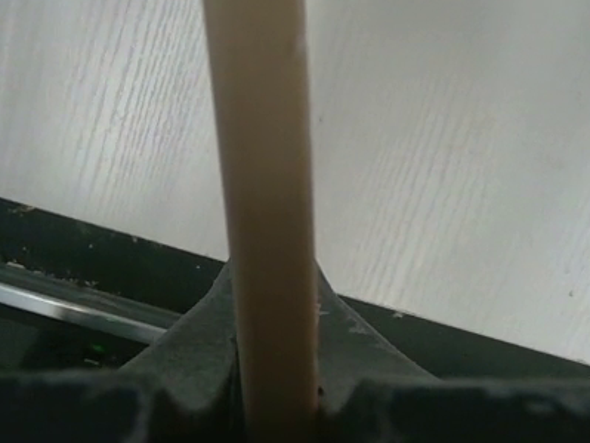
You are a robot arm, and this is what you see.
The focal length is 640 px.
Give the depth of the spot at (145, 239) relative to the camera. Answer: 11.7 inches
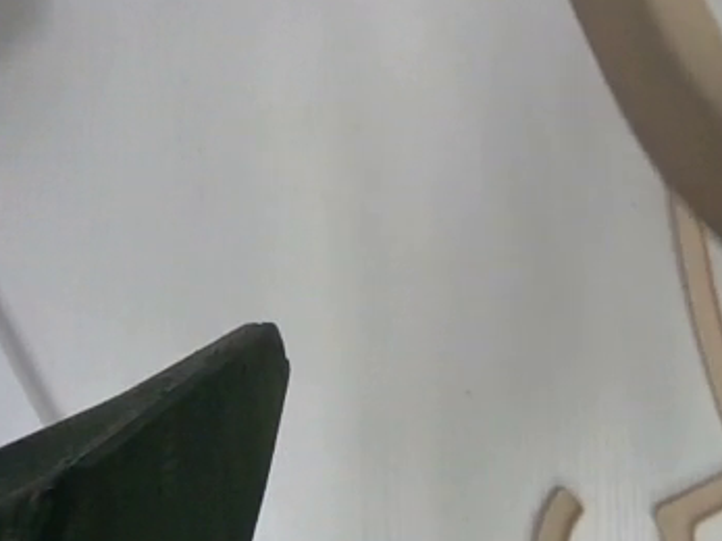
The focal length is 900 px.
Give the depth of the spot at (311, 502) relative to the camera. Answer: 16.6 inches
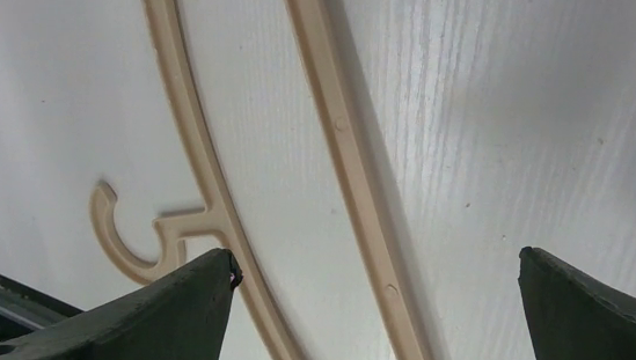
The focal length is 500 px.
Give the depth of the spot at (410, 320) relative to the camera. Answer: 9.7 inches
